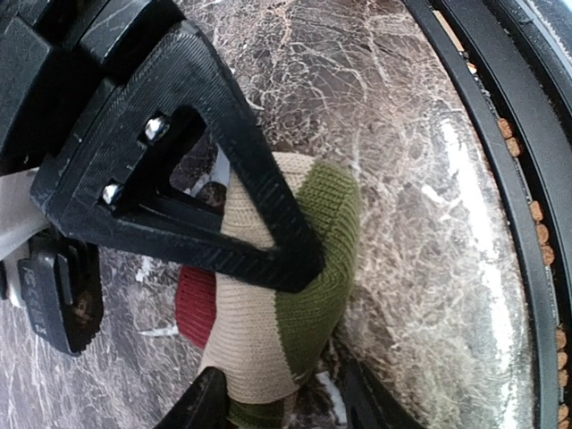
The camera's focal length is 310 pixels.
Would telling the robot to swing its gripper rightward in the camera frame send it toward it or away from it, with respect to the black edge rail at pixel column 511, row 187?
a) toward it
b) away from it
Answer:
a)
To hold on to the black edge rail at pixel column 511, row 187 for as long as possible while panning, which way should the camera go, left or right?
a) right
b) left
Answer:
a)
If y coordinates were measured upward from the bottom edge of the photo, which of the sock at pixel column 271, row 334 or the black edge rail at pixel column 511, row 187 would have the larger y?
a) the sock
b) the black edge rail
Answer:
b)
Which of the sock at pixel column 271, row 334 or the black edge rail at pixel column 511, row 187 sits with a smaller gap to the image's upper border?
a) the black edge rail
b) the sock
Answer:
a)
